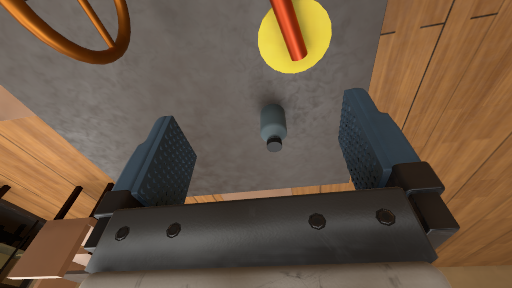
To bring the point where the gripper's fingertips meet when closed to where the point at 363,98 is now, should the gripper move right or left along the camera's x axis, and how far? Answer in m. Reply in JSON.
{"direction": "right", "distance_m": 0.049}

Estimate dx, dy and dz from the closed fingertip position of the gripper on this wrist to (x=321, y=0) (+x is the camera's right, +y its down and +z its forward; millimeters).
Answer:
(132, -284, 308)

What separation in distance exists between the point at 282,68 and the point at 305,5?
8.5 cm

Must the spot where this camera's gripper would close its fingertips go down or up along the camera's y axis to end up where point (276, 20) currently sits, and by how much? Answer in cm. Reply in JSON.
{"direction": "up", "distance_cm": 15.0}

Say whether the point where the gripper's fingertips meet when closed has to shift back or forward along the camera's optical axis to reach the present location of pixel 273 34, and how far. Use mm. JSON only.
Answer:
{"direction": "forward", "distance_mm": 159}

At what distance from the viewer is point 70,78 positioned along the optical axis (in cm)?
57.8

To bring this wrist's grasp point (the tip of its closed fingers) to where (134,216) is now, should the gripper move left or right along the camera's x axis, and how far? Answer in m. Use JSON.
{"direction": "left", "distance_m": 0.043}

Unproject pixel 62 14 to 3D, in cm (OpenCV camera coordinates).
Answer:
(-42.0, -28.1, 46.6)

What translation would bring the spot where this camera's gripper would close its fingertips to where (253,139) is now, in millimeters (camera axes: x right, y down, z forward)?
(-11, -6, 604)

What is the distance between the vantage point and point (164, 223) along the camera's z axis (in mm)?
68

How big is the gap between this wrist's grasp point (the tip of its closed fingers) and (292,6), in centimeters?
19.9

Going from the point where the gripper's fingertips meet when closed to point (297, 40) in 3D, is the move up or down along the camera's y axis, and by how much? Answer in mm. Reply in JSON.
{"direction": "up", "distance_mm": 123}

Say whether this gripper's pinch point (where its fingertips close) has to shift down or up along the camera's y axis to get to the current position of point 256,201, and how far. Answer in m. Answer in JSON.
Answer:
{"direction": "down", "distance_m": 0.028}

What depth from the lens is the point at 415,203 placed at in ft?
0.215

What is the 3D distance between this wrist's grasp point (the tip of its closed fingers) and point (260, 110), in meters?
0.522

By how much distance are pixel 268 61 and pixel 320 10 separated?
0.091 m

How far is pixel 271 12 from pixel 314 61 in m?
0.092

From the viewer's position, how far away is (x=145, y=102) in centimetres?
63.1

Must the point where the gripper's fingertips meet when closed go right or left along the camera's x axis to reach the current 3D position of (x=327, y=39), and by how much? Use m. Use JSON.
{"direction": "right", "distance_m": 0.096}

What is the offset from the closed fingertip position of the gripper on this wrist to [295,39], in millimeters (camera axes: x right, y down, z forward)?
(48, -123, 142)
